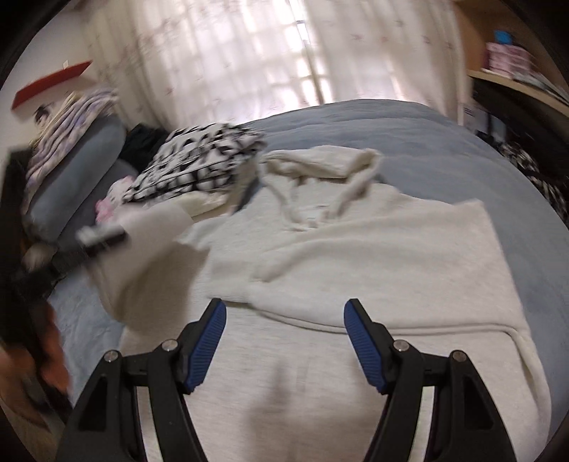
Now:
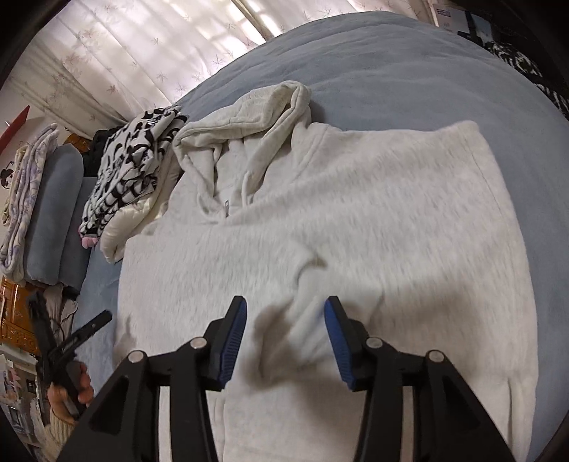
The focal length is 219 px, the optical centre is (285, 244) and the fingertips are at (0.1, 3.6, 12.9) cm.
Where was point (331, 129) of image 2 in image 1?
[396, 190]
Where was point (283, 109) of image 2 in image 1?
[361, 168]
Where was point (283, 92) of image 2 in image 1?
[364, 156]
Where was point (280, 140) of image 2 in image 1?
[359, 187]
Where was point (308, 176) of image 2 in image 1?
[383, 215]
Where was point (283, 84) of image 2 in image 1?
[368, 150]
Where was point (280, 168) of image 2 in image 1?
[360, 206]
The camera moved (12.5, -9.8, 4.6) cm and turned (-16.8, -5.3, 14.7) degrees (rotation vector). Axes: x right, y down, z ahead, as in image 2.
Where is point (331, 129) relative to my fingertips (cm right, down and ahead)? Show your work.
In image 1: (396, 190)
Lens distortion: too large to triangulate
Estimated depth ≈ 21.7 cm
Right of the camera ≈ 5.1 cm
Down from the camera ≈ -12.8 cm
Offset = (right, down, depth) - fingertips = (5.1, -12.8, 21.7) - (0.1, 3.6, 12.9) = (5.0, -16.4, 8.8) cm
Between the fingers? no
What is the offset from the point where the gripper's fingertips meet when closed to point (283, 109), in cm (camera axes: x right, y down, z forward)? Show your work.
In image 1: (361, 168)
Lens distortion: too large to triangulate
Estimated depth ≈ 25.9 cm
Right of the camera ≈ -0.2 cm
Down from the camera ≈ -18.5 cm
Offset = (right, down, depth) - fingertips = (-0.2, -18.5, 25.9) - (0.1, 3.6, 12.9) = (-0.3, -22.1, 13.0) cm
Between the fingers? no
